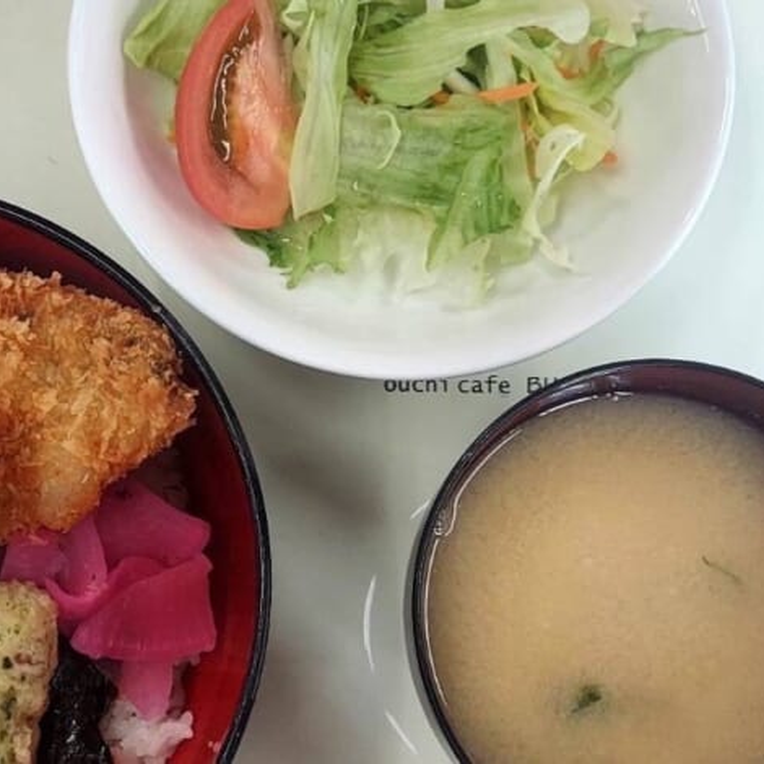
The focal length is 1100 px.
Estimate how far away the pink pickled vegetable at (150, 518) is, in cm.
24.9
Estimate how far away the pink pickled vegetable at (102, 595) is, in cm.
24.0
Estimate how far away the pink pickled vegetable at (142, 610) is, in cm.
23.8
